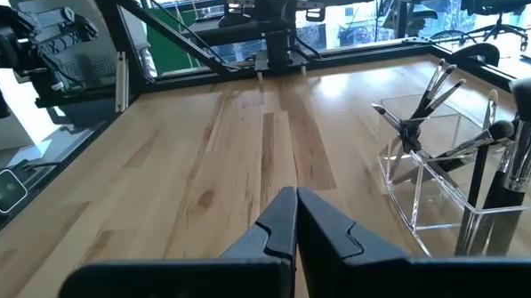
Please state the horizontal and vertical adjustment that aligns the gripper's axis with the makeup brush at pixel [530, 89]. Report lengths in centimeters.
Shift 14.5cm to the right and 2.8cm up.
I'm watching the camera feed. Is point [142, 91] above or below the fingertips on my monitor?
In the picture, point [142, 91] is above the fingertips.
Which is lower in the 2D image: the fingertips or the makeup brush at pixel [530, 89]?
The fingertips are lower in the 2D image.
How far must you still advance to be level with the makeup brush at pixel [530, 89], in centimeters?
The makeup brush at pixel [530, 89]: 7.9cm.
